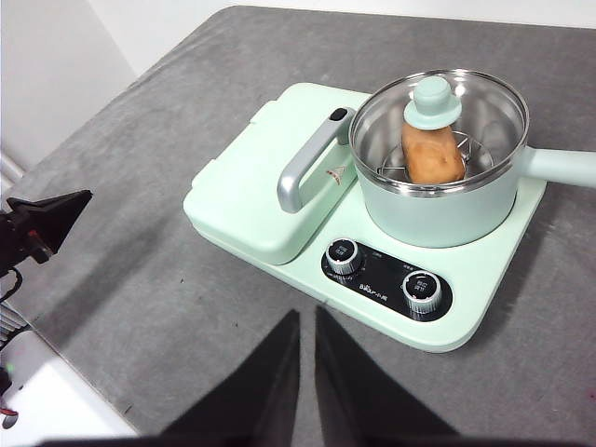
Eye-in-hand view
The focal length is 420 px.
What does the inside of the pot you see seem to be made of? Shiny metal, likely stainless steel.
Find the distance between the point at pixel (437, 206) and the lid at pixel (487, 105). 125 mm
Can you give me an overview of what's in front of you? A countertop cooking appliance with two control knobs sits on a dark grey surface, with a closed grill-like section on one side and an open pot on the other. Inside the pot are a brownish lump that looks like a potato and a small piece with a rounded knob. Parts of a black gripper show at the edge of the view.
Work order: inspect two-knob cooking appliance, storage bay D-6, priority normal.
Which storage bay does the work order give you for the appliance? Bay D-6.
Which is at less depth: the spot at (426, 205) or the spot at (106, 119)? the spot at (426, 205)
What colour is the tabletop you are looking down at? The tabletop is dark grey.
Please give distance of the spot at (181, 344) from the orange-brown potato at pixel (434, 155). 346 mm
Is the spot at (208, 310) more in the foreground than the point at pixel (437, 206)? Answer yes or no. no
